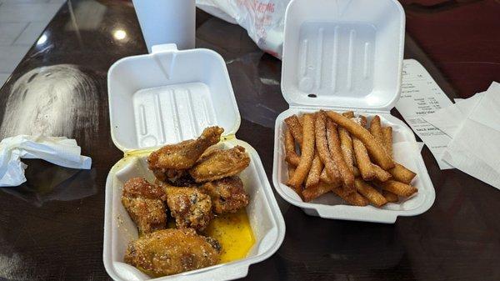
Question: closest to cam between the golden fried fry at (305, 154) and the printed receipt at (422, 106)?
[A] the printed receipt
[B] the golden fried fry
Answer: B

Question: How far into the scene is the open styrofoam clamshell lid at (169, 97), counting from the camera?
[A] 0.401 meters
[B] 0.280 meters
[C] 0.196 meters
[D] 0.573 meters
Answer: D

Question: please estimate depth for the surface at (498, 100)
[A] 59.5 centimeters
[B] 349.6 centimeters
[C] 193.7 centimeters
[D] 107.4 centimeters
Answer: A

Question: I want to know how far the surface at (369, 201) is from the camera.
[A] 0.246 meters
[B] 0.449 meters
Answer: B

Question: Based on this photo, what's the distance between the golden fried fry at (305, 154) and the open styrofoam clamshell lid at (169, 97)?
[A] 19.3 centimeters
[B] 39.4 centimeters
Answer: A

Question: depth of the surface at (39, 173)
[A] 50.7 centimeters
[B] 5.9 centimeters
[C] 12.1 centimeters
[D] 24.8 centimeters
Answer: A

